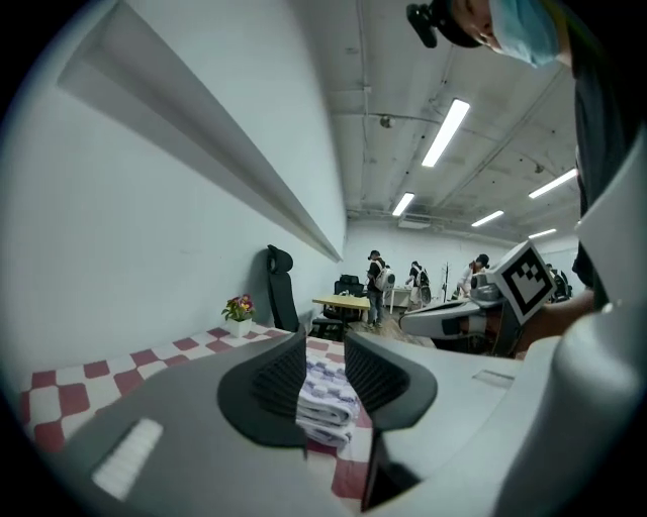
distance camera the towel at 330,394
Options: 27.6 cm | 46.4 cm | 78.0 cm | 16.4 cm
27.6 cm
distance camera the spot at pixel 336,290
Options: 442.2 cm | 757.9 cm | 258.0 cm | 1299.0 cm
258.0 cm
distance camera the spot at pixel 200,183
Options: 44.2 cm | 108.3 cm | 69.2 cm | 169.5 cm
44.2 cm
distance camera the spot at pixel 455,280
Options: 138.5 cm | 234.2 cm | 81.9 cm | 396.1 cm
396.1 cm
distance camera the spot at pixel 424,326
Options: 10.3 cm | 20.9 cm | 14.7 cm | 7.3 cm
14.7 cm
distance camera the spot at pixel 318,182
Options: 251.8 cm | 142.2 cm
142.2 cm
